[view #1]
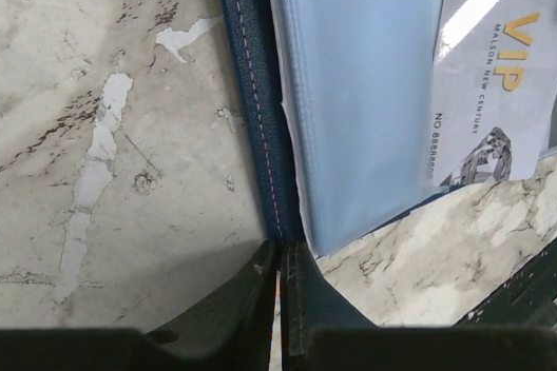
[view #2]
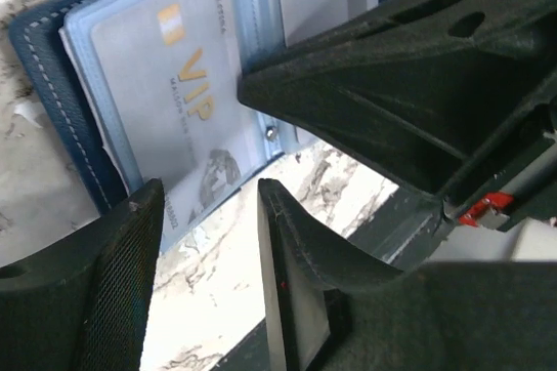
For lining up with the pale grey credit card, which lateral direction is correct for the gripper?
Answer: left
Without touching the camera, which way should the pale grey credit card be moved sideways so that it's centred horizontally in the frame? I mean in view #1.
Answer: left
